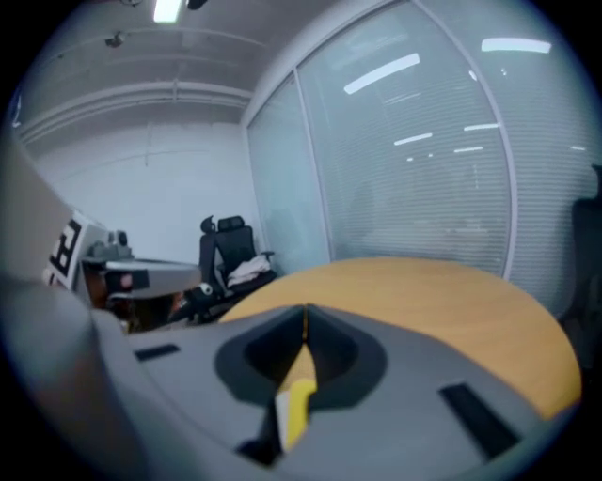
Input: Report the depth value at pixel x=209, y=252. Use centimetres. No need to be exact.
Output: around 122 centimeters
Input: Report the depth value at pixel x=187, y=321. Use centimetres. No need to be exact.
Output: around 113 centimeters
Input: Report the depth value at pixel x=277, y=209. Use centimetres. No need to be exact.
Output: around 150 centimeters
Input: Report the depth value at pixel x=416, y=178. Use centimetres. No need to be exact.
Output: around 55 centimeters
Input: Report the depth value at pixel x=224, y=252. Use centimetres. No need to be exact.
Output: around 161 centimeters
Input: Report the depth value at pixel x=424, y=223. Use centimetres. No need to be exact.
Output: around 56 centimeters
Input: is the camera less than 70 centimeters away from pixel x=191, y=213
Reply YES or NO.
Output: NO
